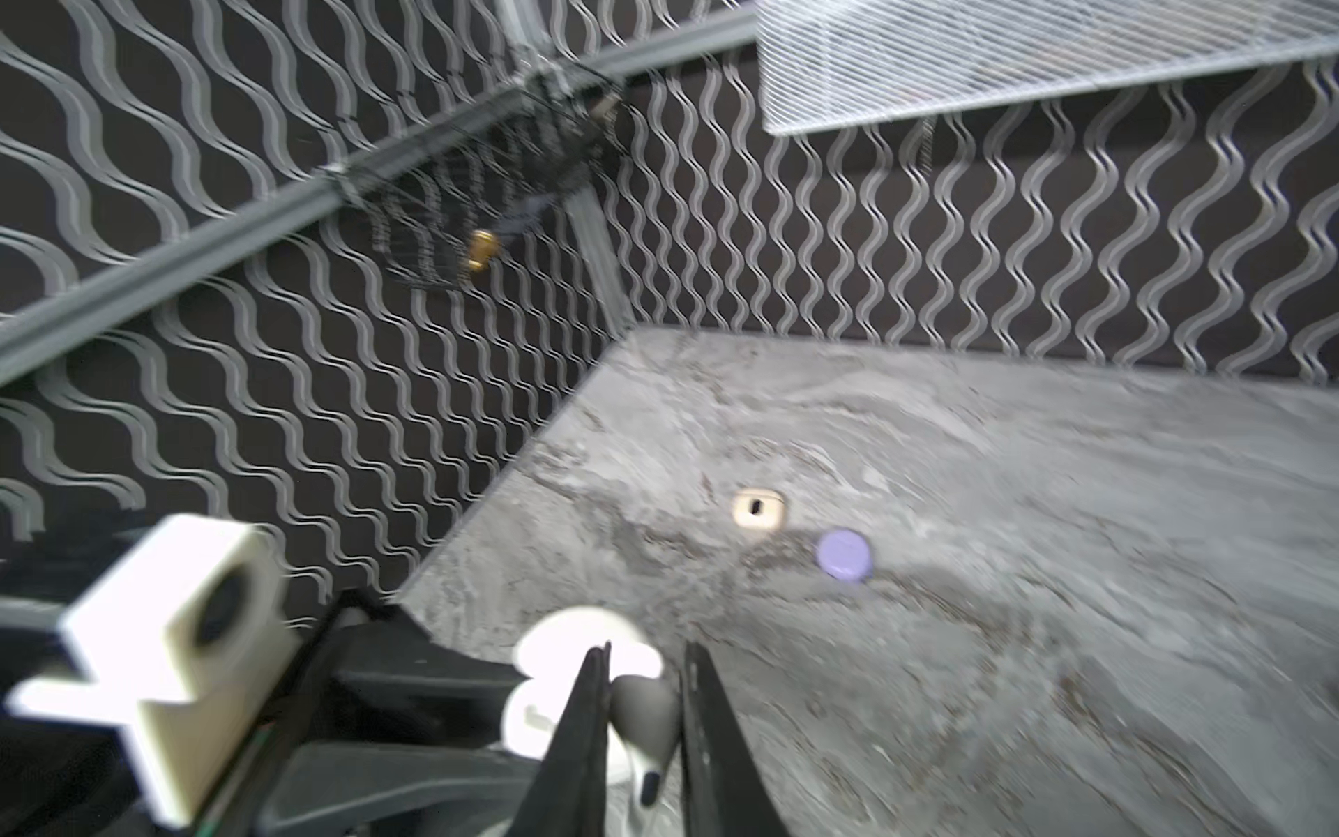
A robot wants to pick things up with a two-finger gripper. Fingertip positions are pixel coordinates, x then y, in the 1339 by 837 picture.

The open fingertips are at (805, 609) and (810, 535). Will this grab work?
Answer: No

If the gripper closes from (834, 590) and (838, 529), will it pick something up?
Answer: Yes

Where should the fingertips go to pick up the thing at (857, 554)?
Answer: [[807, 556], [881, 564]]

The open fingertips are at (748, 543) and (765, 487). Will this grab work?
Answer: Yes

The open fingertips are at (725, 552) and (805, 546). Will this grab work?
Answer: No

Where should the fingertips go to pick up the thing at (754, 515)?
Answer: [[726, 519], [792, 509]]

